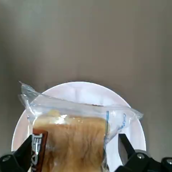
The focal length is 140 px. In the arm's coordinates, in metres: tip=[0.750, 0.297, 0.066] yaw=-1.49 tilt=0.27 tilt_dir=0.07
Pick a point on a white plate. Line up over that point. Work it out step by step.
White plate: pixel (83, 93)
Going straight down, the gripper lands at: (79, 135)
Gap right in the picture ≈ 0.002 m
Gap up in the picture ≈ 0.052 m
Picture right, in the arm's axes = (cos(yaw), sin(yaw)) = (cos(-1.49), sin(-1.49)) = (0.081, -0.997)
Picture up, in the arm's axes = (-sin(yaw), cos(yaw)) = (0.997, 0.081)
Move = gap right × picture right + gap up × picture up = 0.002 × (0.081, -0.997) + 0.052 × (0.997, 0.081) = (0.052, 0.002) m
Goal = tip + move = (0.750, 0.297) + (0.052, 0.002) = (0.802, 0.299) m
Length of the move = √(0.052² + 0.002²) = 0.052 m
Lined up before the move (within 0.02 m)? 0.052 ≥ 0.02, so no
